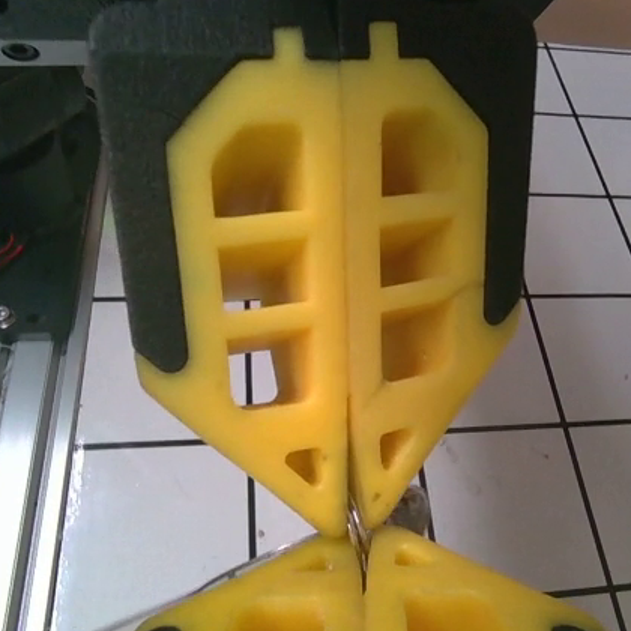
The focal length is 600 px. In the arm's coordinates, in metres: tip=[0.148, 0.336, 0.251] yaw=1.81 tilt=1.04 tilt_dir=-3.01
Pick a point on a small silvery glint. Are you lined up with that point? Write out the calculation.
Small silvery glint: pixel (358, 525)
Spot straight below the gripper: (362, 563)
Gap right in the picture ≈ -0.002 m
Gap up in the picture ≈ 0.004 m
Picture right, in the arm's axes = (cos(yaw), sin(yaw)) = (cos(1.81), sin(1.81)) = (-0.237, 0.972)
Picture up, in the arm's axes = (-sin(yaw), cos(yaw)) = (-0.972, -0.237)
Move = gap right × picture right + gap up × picture up = -0.002 × (-0.237, 0.972) + 0.004 × (-0.972, -0.237) = (-0.003, -0.003) m
Goal = tip + move = (0.148, 0.336) + (-0.003, -0.003) = (0.145, 0.333) m
Length of the move = √((-0.003)² + (-0.003)²) = 0.004 m
Lined up (within 0.02 m)? 0.004 < 0.02, so yes
